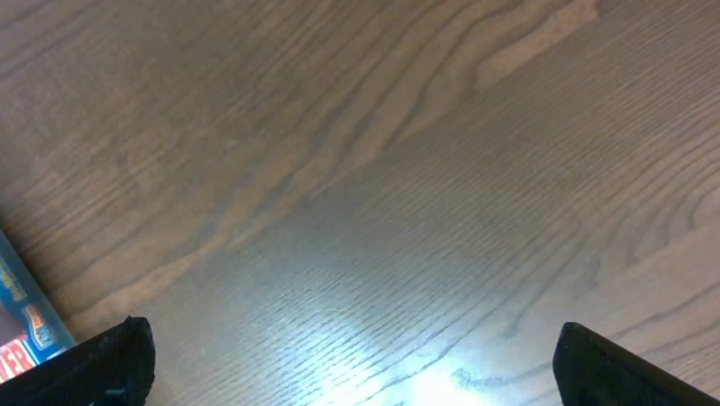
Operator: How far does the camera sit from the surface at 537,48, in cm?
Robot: 29 cm.
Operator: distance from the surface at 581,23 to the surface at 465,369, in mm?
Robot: 275 mm.
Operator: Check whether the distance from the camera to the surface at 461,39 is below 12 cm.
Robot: Nope.
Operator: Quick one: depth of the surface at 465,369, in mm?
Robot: 327 mm.
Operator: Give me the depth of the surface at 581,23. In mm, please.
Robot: 292 mm.
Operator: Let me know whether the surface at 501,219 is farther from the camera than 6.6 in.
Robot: Yep.
